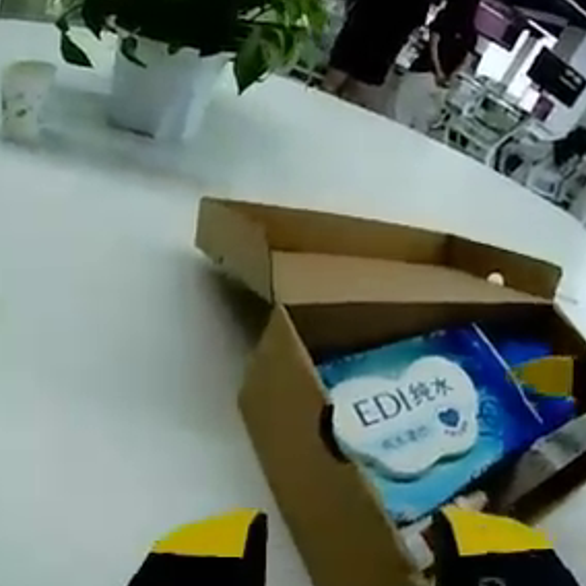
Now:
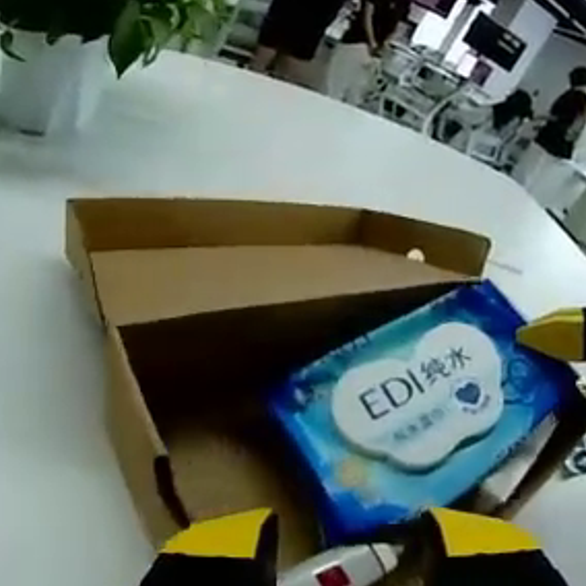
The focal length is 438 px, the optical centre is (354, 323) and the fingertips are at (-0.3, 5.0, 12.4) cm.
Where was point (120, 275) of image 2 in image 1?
[283, 264]
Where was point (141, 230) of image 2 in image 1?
[280, 232]
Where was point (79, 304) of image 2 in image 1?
[217, 289]
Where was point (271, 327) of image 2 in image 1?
[393, 322]
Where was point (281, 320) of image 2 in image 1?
[402, 318]
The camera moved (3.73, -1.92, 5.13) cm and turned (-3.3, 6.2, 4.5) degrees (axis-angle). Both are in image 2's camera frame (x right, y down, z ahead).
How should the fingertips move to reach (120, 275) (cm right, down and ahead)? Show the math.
Same point in image 1: (283, 264)
Lens distortion: too large to triangulate
Depth by eye ~ 23.0 cm
Right of the camera ~ -13.8 cm
Down from the camera ~ -2.8 cm
Offset = (right, down, depth) - fingertips = (-13.8, -2.8, 23.0) - (-0.3, 5.0, 12.4) = (-13.5, -7.8, 10.6) cm
Would the fingertips close on that exact spot? no
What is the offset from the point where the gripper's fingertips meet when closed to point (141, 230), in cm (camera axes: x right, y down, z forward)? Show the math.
Same point in image 1: (280, 232)
Lens distortion: too large to triangulate
Depth by eye ~ 29.1 cm
Right of the camera ~ -15.8 cm
Down from the camera ~ -6.9 cm
Offset = (right, down, depth) - fingertips = (-15.8, -6.9, 29.1) - (-0.3, 5.0, 12.4) = (-15.5, -11.9, 16.7) cm
Would the fingertips close on that exact spot? no
